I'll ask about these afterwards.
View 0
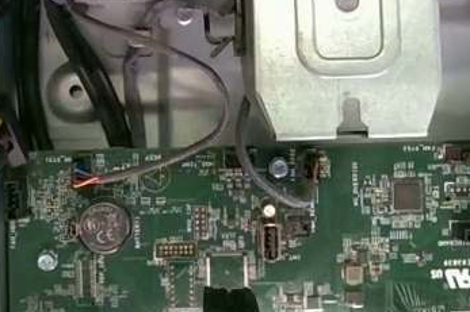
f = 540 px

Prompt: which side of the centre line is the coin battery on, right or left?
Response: left

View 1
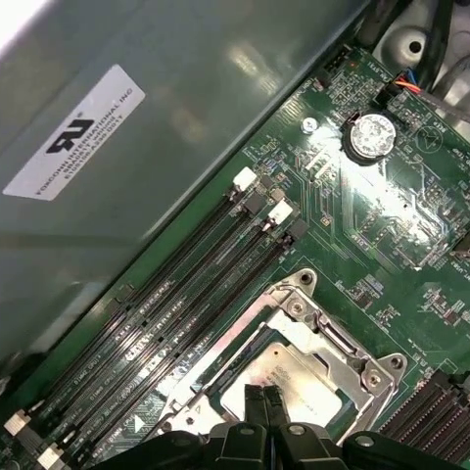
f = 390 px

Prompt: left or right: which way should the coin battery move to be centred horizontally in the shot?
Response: left

